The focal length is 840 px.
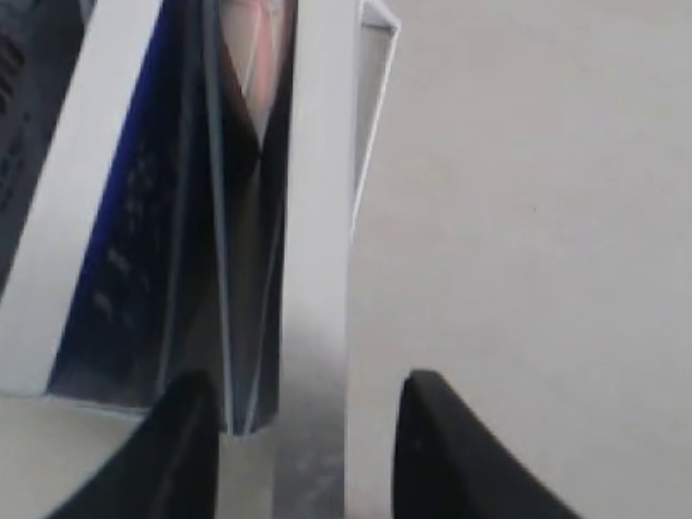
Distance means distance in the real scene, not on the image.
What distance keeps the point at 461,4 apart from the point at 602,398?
17.8 cm

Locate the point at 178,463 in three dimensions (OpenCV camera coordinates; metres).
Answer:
(-0.018, 0.021, 0.090)

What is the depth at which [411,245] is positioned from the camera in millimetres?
349

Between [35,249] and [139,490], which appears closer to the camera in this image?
[139,490]

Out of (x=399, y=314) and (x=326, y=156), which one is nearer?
(x=326, y=156)

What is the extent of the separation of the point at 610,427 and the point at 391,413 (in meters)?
0.082

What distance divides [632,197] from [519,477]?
279mm

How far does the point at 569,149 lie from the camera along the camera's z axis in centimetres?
35.5

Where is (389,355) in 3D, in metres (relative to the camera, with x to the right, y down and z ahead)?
(0.017, 0.038, 0.339)

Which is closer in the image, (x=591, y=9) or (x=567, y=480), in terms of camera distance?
(x=567, y=480)

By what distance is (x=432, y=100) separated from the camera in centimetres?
36.3

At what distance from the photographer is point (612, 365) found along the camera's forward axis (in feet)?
1.096

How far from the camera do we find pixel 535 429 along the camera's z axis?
330 millimetres

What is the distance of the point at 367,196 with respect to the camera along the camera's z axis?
1.164ft

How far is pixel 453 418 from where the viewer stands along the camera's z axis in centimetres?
10.4

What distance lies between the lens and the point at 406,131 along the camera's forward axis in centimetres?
36.1

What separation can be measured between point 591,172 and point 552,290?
53 mm

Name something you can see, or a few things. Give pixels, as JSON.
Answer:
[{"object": "blue cover", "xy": [137, 245]}]
